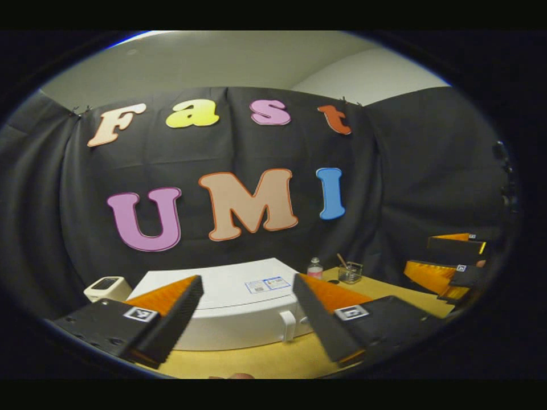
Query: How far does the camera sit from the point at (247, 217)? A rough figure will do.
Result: 0.67m
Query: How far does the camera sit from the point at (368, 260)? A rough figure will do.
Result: 0.86m
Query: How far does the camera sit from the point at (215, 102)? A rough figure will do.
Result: 0.64m
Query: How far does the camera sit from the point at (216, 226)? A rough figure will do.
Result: 0.62m
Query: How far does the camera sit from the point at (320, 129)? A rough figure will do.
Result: 0.84m
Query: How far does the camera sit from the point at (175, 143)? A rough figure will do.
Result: 0.57m
